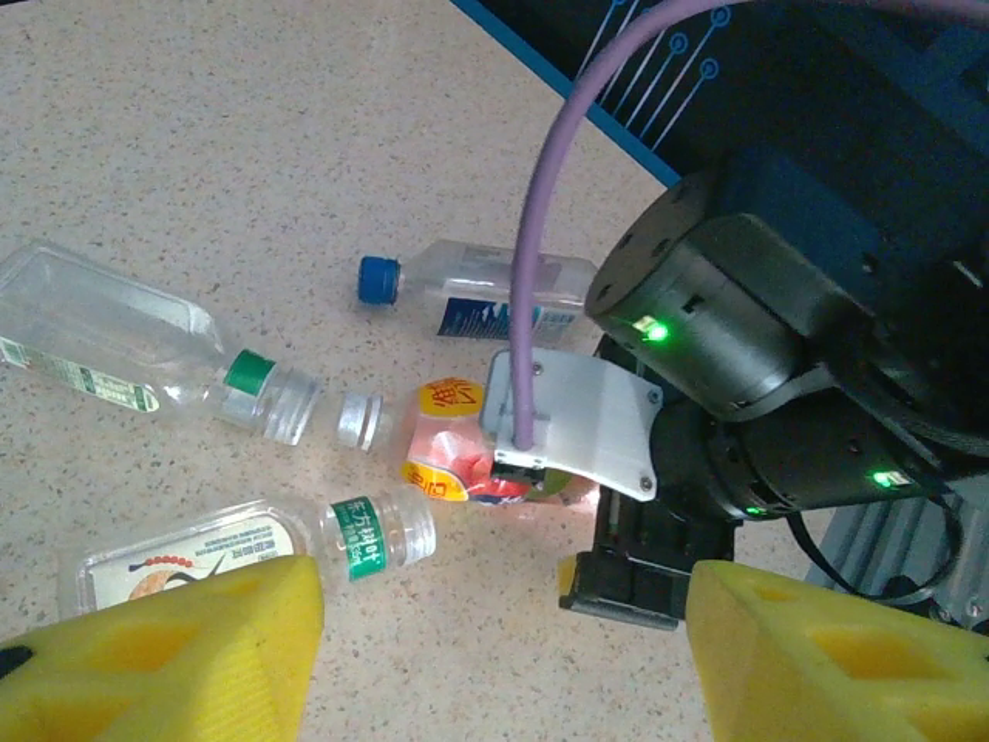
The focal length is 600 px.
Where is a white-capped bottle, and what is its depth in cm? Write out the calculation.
Location: (84, 325)
Edge pixels: (133, 408), (171, 295)
Size in pixels = √((171 − 133)² + (408 − 295)²) = 119 px
True size ≈ 6.2 cm
Depth = focal length × true size ÷ size in pixels = 600 × 6.2 ÷ 119 = 31.3 cm
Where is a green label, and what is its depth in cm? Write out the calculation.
Location: (356, 513)
Edge pixels: (352, 499), (370, 574)
Size in pixels = √((370 − 352)² + (574 − 499)²) = 77 px
True size ≈ 3.8 cm
Depth = focal length × true size ÷ size in pixels = 600 × 3.8 ÷ 77 = 29.6 cm
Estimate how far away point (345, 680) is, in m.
0.30
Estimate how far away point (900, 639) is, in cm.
6.7
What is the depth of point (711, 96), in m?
0.55
